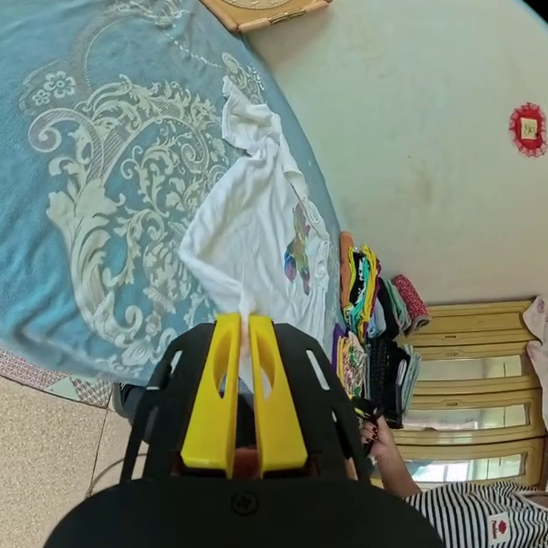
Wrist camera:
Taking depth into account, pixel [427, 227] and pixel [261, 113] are 128.1 cm apart.
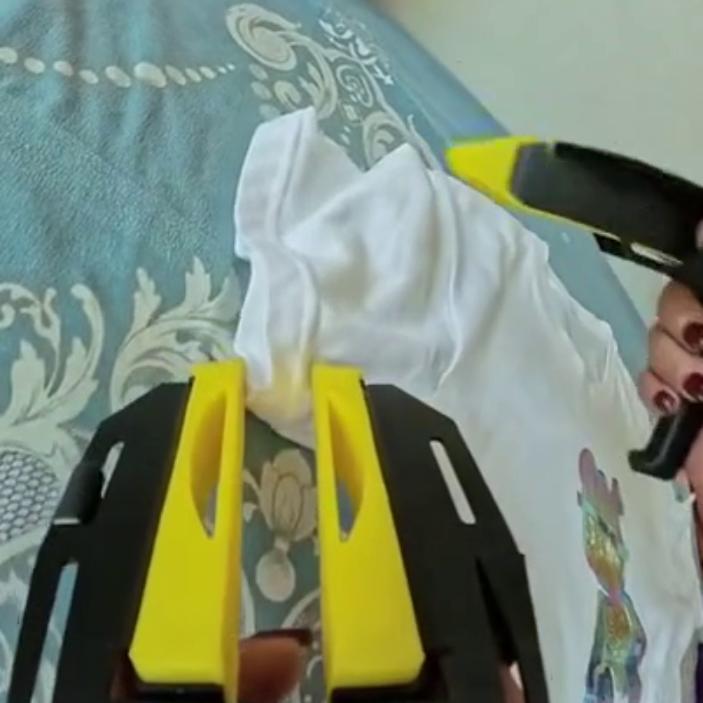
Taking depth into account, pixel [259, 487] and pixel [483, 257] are 32.7 cm apart.
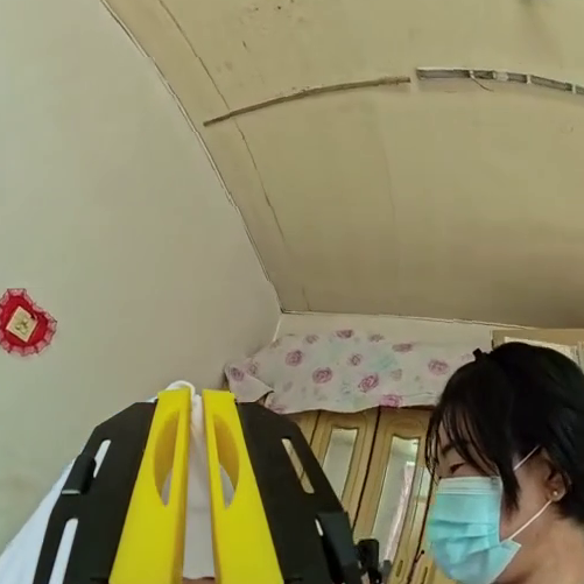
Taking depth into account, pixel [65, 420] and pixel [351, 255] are 242.2 cm apart.
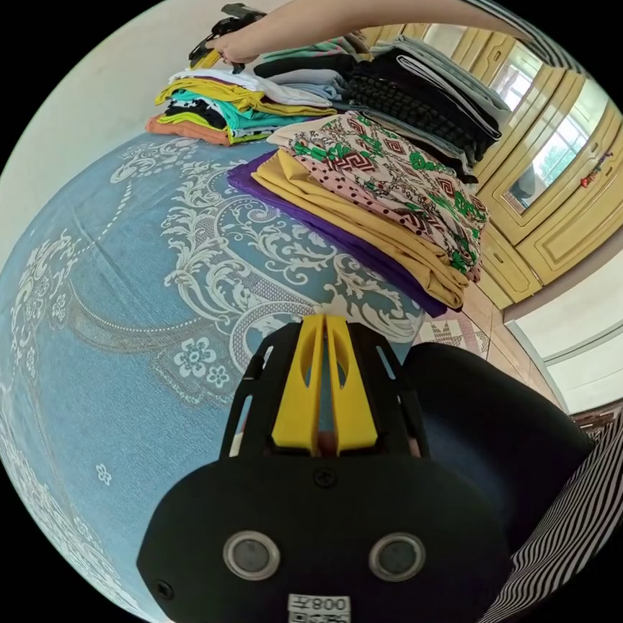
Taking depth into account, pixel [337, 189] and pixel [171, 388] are 30.9 cm apart.
